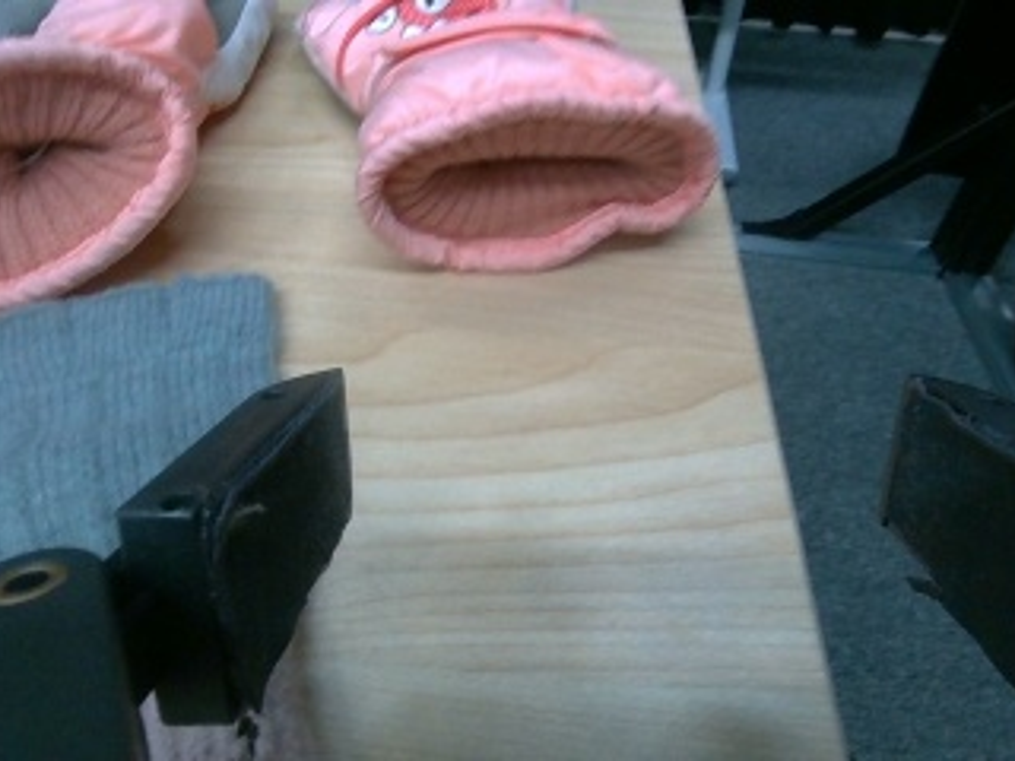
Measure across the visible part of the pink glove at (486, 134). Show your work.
Real size ≈ 8.8 cm
Opposite edges: (363, 134), (708, 134)
Size in the image = 708 - 363 = 345 px
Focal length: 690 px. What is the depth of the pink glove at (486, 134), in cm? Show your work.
Depth = focal length * real size / size in the image = 690 * 8.8 / 345 = 17.6 cm
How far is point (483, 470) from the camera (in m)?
0.15
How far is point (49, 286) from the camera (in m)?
0.17
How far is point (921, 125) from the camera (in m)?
1.16
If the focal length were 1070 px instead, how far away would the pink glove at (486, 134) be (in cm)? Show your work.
Depth = focal length * real size / size in the image = 1070 * 8.8 / 345 = 27.3 cm
